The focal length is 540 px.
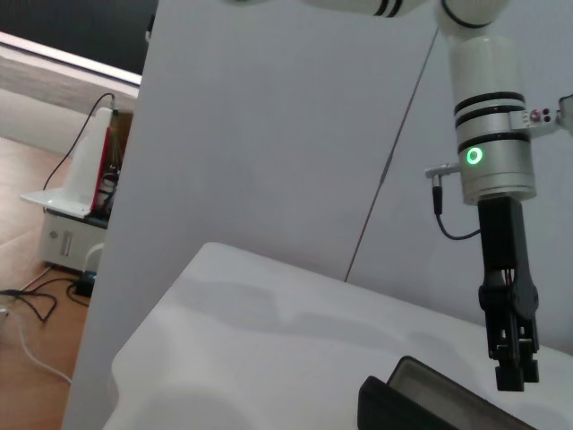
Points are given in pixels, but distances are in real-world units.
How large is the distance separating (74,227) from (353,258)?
5.351 ft

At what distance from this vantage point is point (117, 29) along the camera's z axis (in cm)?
483.2

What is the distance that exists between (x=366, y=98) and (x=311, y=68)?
8.8cm

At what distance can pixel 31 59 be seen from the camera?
5.092 m

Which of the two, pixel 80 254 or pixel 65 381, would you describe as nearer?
pixel 65 381

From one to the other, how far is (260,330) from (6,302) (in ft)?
5.218

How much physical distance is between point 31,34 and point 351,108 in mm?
5093

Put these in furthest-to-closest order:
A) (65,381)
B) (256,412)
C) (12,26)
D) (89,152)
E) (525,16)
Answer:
(12,26) → (89,152) → (65,381) → (525,16) → (256,412)

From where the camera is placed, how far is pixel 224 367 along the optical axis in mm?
488

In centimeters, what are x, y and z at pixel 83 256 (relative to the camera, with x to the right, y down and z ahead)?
(-83.8, 16.1, 219.2)

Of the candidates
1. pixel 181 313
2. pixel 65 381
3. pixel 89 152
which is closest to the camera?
pixel 181 313

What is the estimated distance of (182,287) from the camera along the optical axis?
2.014 ft

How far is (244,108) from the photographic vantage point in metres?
0.779

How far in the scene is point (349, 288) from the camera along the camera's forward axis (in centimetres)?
79.5

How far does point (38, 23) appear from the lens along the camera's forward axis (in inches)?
193.04

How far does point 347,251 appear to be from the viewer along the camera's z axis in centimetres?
82.6

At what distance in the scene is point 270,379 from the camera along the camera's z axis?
49.3cm

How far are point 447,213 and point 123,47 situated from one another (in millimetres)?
4755

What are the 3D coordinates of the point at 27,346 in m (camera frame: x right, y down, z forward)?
(-0.811, 0.397, 1.675)

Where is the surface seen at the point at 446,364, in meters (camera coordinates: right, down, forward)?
(0.182, 0.175, 0.646)

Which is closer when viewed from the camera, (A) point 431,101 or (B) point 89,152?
(A) point 431,101

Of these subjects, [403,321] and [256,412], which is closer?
[256,412]

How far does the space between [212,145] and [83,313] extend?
139.9cm
